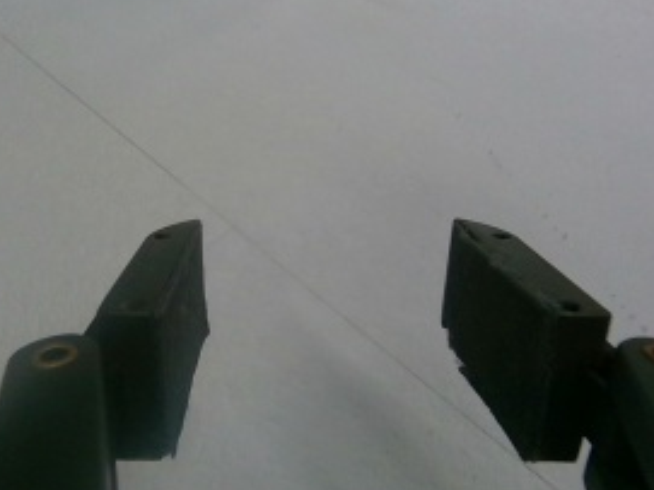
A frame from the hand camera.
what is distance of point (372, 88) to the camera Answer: ~22.0 centimeters
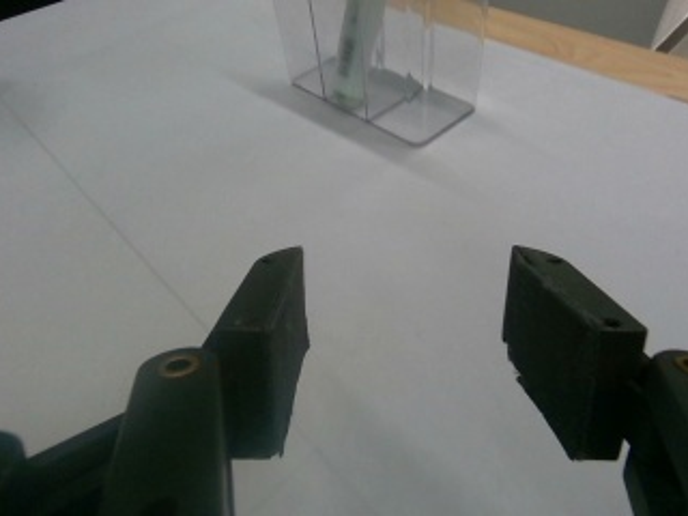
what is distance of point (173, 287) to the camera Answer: ~22.4 centimeters
